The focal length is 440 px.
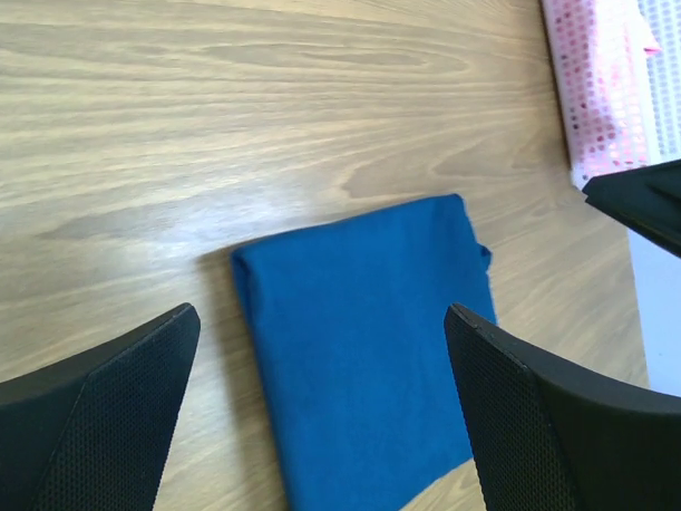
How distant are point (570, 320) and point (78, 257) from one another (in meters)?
0.530

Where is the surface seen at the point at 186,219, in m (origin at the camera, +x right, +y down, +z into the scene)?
(-0.088, -0.021, 0.248)

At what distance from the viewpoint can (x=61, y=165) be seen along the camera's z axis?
8.32 inches

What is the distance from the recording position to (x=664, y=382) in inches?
28.45

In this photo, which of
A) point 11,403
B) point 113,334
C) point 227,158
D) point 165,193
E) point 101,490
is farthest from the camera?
point 227,158

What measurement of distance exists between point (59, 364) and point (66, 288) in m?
0.139

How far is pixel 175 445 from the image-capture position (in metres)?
0.237

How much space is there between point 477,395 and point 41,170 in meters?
0.216

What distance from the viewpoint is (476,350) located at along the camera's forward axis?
0.115m

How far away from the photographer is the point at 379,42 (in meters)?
0.354

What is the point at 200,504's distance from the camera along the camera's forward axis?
0.244m

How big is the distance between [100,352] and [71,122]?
0.546ft

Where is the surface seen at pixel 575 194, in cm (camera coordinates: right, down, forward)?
(30.6, -7.9, 56.7)

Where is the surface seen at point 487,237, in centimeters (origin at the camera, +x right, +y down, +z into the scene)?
(14.7, -1.8, 43.6)

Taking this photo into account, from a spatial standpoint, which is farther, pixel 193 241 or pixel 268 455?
pixel 268 455

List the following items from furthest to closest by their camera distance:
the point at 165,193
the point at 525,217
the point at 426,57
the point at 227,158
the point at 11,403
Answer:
the point at 525,217
the point at 426,57
the point at 227,158
the point at 165,193
the point at 11,403

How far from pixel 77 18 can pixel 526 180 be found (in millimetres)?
438

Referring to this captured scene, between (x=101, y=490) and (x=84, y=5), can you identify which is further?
(x=84, y=5)

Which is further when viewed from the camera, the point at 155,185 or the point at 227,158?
the point at 227,158

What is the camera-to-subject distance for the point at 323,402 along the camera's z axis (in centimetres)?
26.8

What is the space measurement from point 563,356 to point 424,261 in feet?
0.956

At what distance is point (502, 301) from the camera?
44.5 centimetres

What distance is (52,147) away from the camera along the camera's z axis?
209 mm
